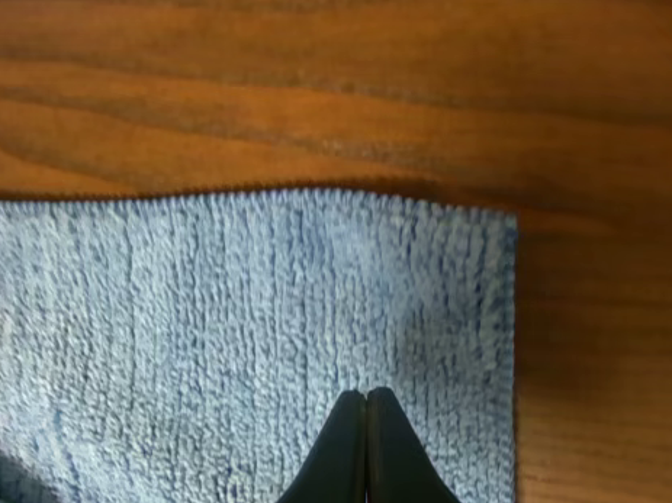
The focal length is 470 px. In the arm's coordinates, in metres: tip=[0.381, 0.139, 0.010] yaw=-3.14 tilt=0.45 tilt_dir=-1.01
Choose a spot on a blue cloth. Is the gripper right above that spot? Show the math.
Blue cloth: at (140, 335)
Spot straight below the gripper: (380, 391)
Gap right in the image ≈ -0.068 m
Gap up in the image ≈ 0.009 m
Image right, in the arm's axes = (cos(yaw), sin(yaw)) = (cos(-3.14), sin(-3.14)) = (-1.000, -0.002)
Image up, in the arm's axes = (-sin(yaw), cos(yaw)) = (0.002, -1.000)
Move = gap right × image right + gap up × image up = -0.068 × (-1.000, -0.002) + 0.009 × (0.002, -1.000) = (0.068, -0.009) m
Target = tip + move = (0.381, 0.139) + (0.068, -0.009) = (0.449, 0.130) m
Length of the move = √(0.068² + (-0.009)²) = 0.069 m
Lined up (within 0.02 m)? 0.069 ≥ 0.02, so no
